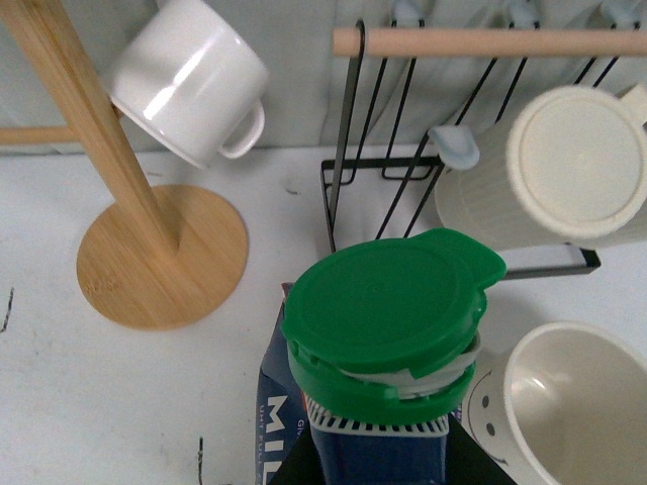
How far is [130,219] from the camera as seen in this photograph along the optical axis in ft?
0.85

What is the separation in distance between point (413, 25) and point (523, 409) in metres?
0.26

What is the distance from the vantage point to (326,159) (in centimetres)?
38.6

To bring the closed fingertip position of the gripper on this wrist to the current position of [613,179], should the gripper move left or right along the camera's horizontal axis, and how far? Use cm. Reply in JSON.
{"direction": "right", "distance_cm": 12.9}

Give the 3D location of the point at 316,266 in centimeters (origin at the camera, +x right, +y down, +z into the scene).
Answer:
(-0.1, 0.3, 7.3)

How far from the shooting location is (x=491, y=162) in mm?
198

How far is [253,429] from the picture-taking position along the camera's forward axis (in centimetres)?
26.4

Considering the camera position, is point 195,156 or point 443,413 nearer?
point 443,413

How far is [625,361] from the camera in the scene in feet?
0.73

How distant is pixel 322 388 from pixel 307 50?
26.4 centimetres

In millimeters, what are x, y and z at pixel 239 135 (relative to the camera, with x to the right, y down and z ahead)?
(-54, -73, 259)

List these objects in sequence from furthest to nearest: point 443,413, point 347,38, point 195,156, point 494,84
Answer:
point 494,84, point 195,156, point 347,38, point 443,413

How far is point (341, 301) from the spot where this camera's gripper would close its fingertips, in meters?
0.04

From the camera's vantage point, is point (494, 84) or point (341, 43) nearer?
point (341, 43)

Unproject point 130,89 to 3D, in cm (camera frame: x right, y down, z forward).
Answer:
(-9.4, -7.8, 19.6)

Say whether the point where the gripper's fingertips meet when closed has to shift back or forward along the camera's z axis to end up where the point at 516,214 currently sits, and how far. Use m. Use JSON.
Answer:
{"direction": "forward", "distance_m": 0.097}

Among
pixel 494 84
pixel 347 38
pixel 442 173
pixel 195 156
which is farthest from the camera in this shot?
pixel 494 84

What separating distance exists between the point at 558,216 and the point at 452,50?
99mm

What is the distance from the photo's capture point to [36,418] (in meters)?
0.26

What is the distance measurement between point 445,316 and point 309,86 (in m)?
0.28

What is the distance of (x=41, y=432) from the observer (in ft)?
0.83

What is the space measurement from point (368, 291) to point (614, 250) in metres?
0.39

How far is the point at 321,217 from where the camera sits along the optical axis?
353mm

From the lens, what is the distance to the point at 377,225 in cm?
35.1

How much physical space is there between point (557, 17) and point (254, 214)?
0.26m

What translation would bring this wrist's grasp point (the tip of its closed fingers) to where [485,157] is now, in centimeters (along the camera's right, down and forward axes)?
(7.3, -6.8, 10.2)

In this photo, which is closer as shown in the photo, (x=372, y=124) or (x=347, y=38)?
(x=347, y=38)
